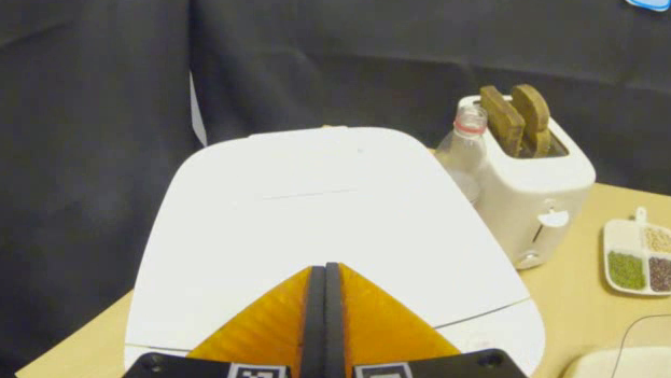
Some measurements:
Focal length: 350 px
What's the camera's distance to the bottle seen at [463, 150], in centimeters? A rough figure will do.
38 cm
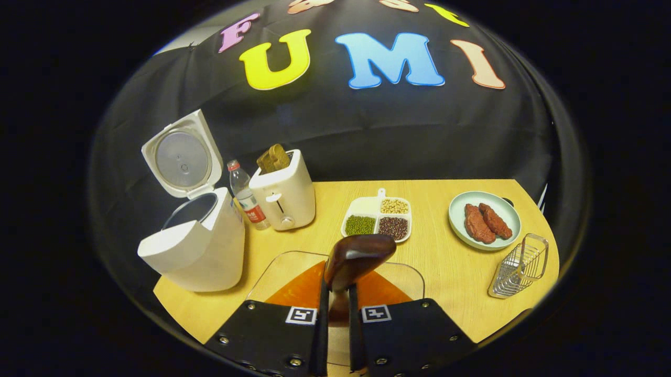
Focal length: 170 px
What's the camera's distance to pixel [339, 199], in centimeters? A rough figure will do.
51 cm
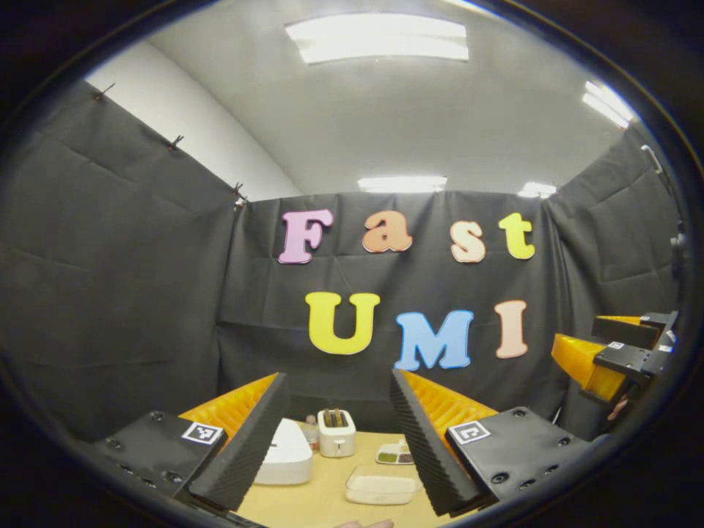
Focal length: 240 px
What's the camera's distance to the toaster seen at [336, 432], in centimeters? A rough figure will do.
68 cm
